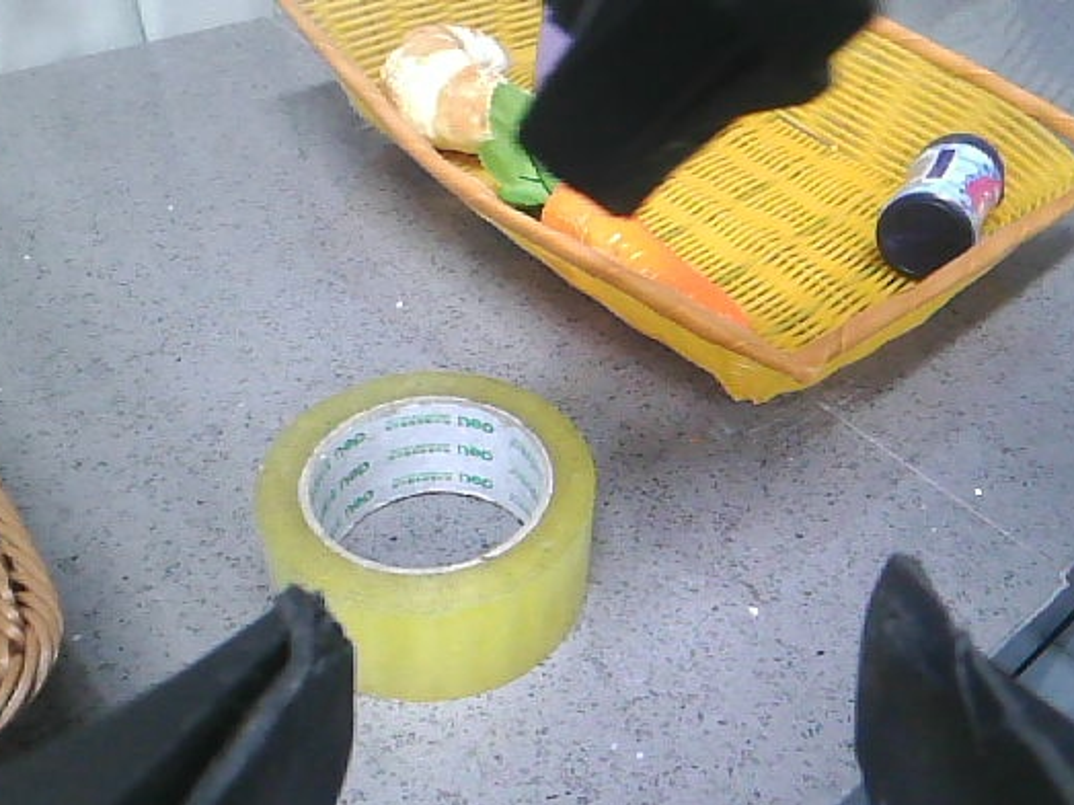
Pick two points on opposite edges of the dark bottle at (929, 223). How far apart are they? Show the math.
Actual size ≈ 8.2 cm
Edge pixels: (897, 271), (986, 143)
Apparent size = √((986 - 897)² + (271 - 143)²) = 156 px
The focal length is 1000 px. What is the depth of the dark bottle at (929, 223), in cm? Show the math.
Distance from the camera = focal length · actual size / apparent size = 1000 · 8.2 / 156 = 52.6 cm
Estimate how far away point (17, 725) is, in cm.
31.3
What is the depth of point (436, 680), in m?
0.321
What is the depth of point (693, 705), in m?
0.335
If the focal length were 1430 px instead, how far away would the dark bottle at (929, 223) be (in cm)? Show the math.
Distance from the camera = focal length · actual size / apparent size = 1430 · 8.2 / 156 = 75.2 cm
